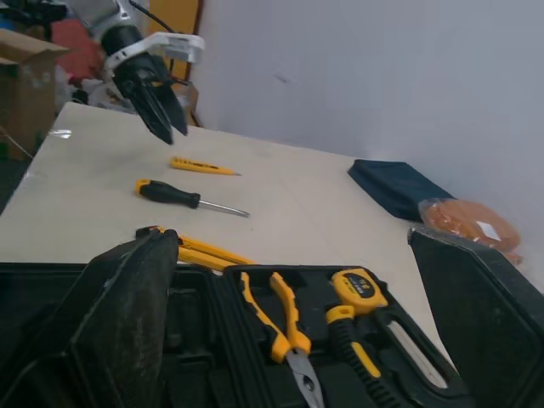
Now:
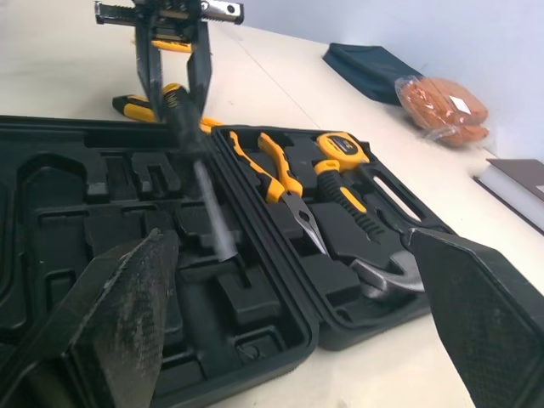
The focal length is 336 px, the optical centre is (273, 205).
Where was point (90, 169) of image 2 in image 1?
hidden
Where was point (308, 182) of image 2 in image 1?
[318, 333]
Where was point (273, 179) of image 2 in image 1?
[279, 333]
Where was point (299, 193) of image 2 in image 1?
[306, 351]
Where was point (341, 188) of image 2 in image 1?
[353, 343]
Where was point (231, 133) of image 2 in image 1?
[243, 273]
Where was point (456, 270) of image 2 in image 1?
on the gripper
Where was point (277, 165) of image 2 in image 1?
[286, 313]
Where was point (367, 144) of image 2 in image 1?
[385, 284]
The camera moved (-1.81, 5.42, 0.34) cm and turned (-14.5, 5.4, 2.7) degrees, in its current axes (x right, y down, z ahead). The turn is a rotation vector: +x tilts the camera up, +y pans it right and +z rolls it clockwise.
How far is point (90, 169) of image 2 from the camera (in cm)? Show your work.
Same point in image 1: hidden, so can't triangulate
Depth by eye ~ 23.4 cm
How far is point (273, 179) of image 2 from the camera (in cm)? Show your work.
Same point in image 1: (279, 333)
Lens distortion: small
Without the rotation = (279, 333) rotated by (14.5, -5.4, -2.7) degrees = (251, 243)
Parallax in y = 243 - 179 = 64 px
Pixels from centre = 243 - 205 = 38 px
Depth = (focal length * move down - pixels from centre * move ahead) / parallax = (336 * 5.42 - 38 * 0.34) / 64 = (1821.12 - 12.92) / 64 = 1808.2 / 64 = 28.3 cm
